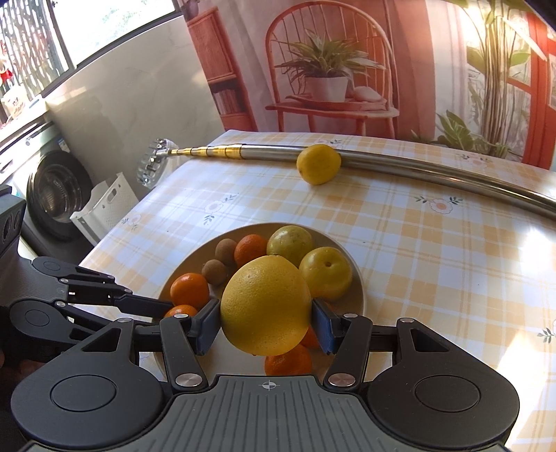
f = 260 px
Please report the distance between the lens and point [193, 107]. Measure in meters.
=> The depth is 1.16m.
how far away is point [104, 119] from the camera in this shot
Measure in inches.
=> I'd say 43in.
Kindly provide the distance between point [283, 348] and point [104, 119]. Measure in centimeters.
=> Approximately 149cm.
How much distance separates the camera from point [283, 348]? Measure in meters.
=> Its depth is about 0.12m.
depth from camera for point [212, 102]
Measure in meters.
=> Estimated at 1.16m.
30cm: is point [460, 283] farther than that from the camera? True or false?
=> False
